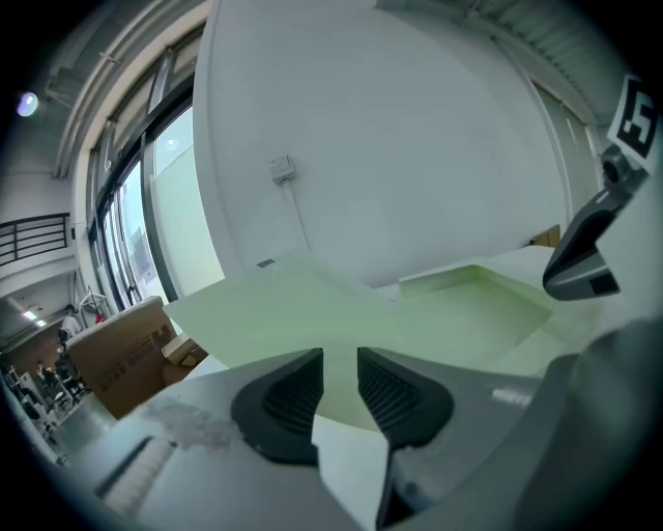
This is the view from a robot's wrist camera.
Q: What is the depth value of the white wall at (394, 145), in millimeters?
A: 463 mm
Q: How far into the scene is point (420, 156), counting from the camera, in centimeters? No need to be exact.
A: 47 cm
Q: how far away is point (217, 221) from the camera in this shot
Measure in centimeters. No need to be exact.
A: 52 cm
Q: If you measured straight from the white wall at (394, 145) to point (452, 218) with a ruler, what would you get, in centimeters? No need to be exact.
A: 36 cm
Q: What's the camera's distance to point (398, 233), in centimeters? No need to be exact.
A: 54 cm
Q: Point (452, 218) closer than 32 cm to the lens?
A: no
